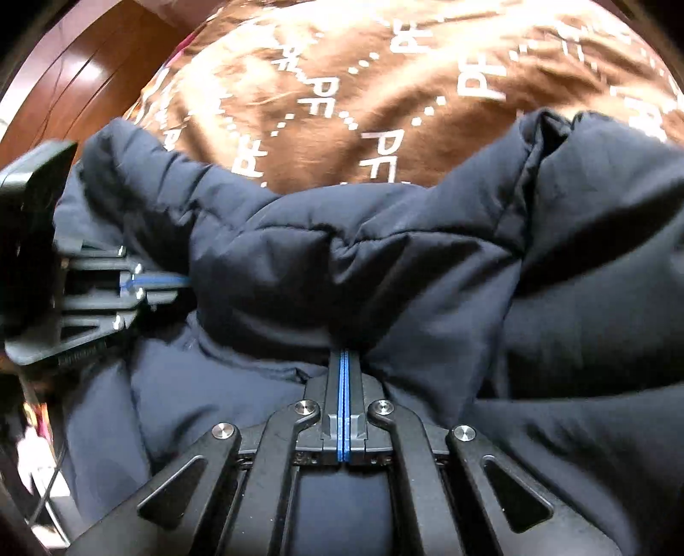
<question>The surface at (348, 168) or the surface at (353, 367): which one is nearer the camera?</question>
<answer>The surface at (353, 367)</answer>
<question>Distance of the surface at (425, 168) from the lens?</question>
<answer>156 millimetres</answer>
<question>How far is the surface at (473, 248) from where the picture was taken?</question>
<answer>87 millimetres</answer>
<question>Along the viewing direction, how far away is the surface at (383, 341)?</question>
<answer>112 millimetres</answer>
<question>Please report the distance between the lens and the surface at (339, 391).</question>
<answer>90 millimetres</answer>
